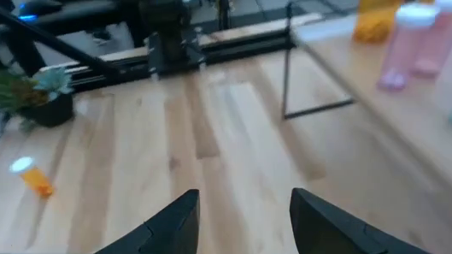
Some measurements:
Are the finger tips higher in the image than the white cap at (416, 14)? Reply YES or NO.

NO

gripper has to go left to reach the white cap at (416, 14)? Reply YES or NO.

NO

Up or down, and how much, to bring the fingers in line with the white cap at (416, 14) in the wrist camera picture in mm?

up 80

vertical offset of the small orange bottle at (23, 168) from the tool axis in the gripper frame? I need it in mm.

down 87

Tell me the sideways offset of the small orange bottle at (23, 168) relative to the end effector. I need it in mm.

left 267

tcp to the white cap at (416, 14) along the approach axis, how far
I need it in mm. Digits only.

130

